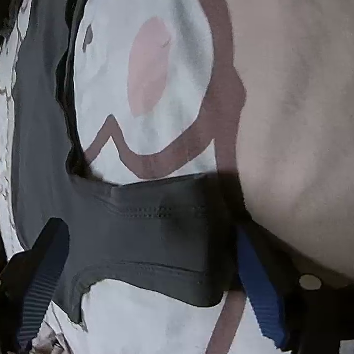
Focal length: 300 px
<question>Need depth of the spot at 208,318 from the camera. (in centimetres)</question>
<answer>Around 13.1cm</answer>
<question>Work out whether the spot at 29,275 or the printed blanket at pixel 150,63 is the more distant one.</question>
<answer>The printed blanket at pixel 150,63</answer>
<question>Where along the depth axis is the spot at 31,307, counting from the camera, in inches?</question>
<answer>Around 2.8in</answer>
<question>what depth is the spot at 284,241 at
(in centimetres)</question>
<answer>Around 10.1cm</answer>
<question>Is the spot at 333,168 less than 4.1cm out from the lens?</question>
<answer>No</answer>
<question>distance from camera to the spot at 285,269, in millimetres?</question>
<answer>Around 85mm</answer>
